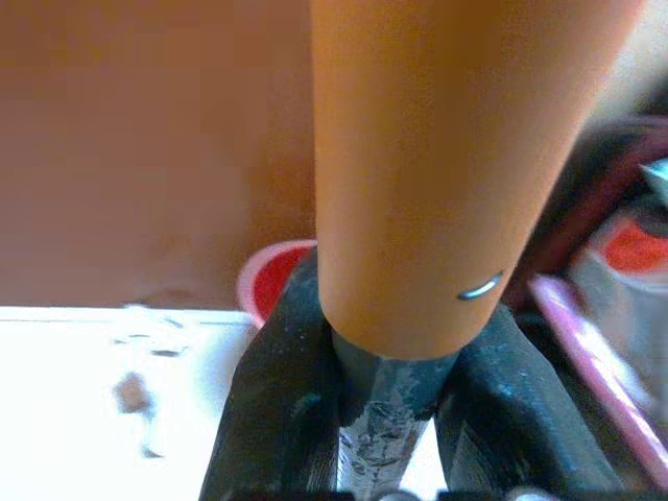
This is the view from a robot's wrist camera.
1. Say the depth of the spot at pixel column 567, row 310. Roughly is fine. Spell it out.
Eighty centimetres.
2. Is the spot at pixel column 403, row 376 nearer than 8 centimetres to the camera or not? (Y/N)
Y.
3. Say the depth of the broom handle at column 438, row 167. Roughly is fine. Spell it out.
Five centimetres.
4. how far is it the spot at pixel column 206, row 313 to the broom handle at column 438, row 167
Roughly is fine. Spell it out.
Ninety-six centimetres.
